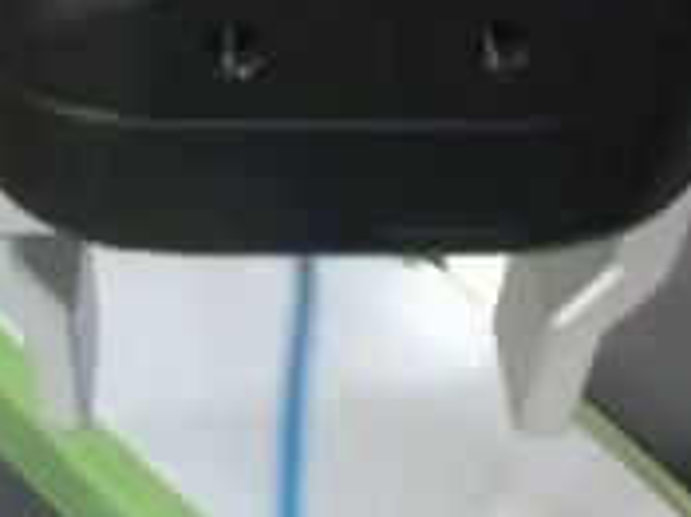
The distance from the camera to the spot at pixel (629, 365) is 28.2 in.
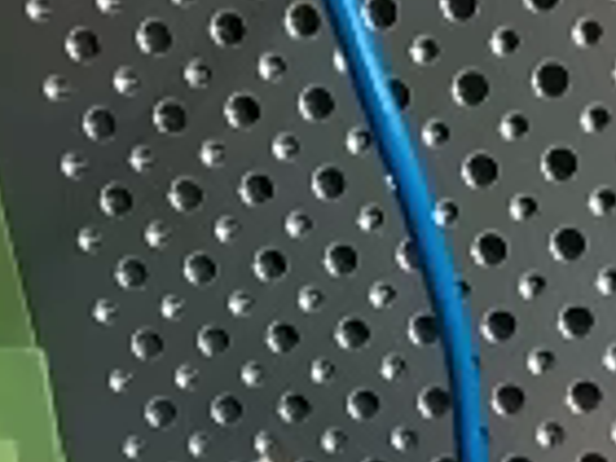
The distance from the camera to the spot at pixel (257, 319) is 14.1 in.
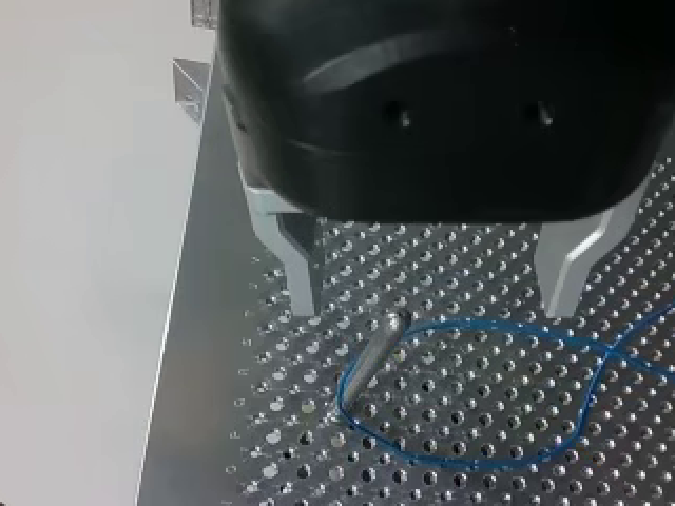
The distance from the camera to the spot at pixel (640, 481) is 16.5 in.
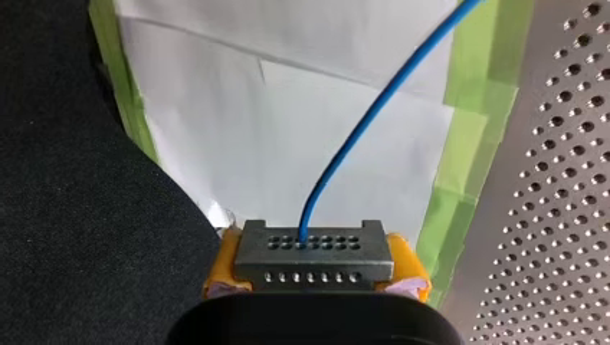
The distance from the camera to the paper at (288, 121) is 17.9 in.
